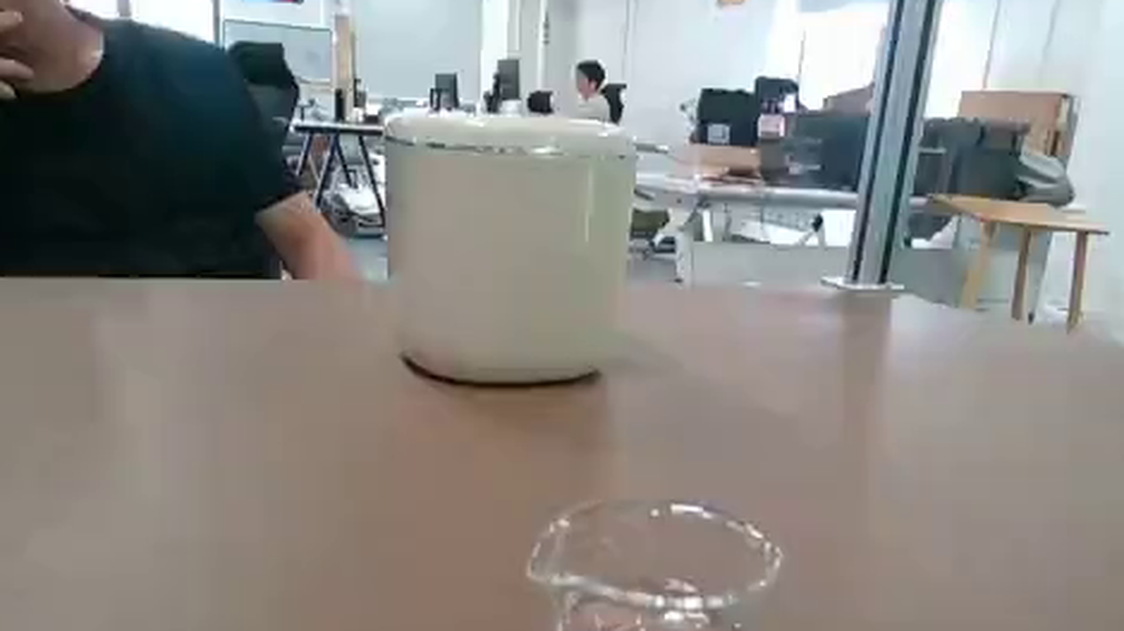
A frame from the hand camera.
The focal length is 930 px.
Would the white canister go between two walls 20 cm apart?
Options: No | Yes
Yes
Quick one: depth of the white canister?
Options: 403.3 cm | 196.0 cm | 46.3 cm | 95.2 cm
46.3 cm
